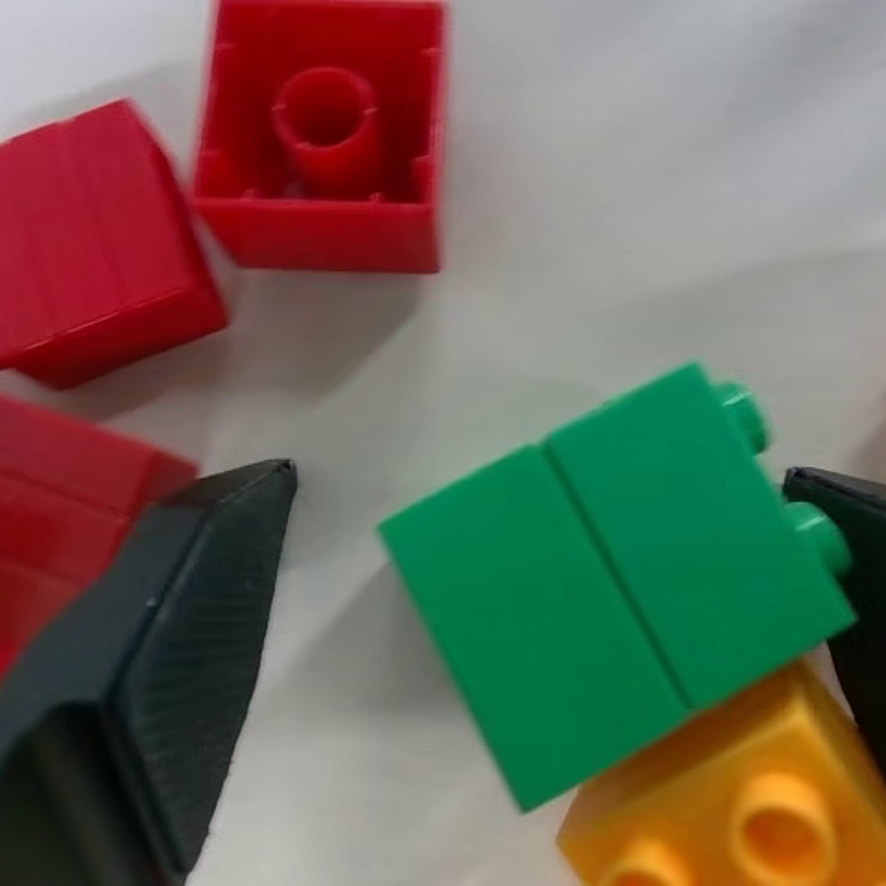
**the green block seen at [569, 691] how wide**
19 mm

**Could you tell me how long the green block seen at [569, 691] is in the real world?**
32 mm

